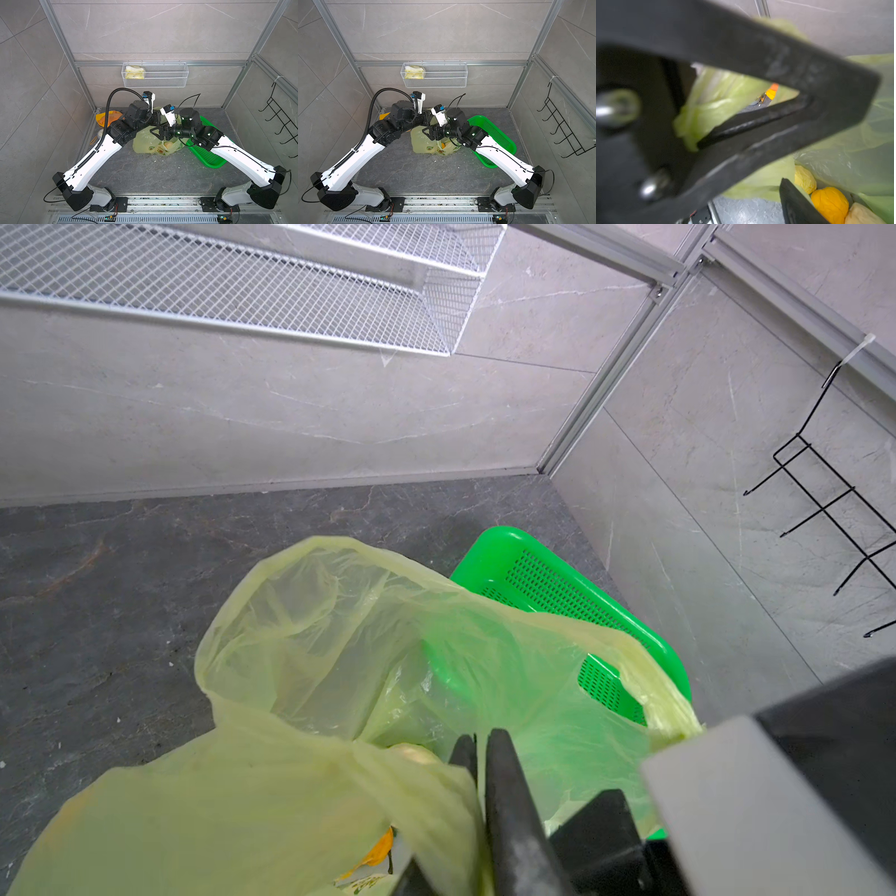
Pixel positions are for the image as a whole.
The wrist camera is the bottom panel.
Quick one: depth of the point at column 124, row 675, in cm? approx. 41.7cm
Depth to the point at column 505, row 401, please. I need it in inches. approx. 26.4in
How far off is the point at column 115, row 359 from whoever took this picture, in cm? approx. 40.7cm
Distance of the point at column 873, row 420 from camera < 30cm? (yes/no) no
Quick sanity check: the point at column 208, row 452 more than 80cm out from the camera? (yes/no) no
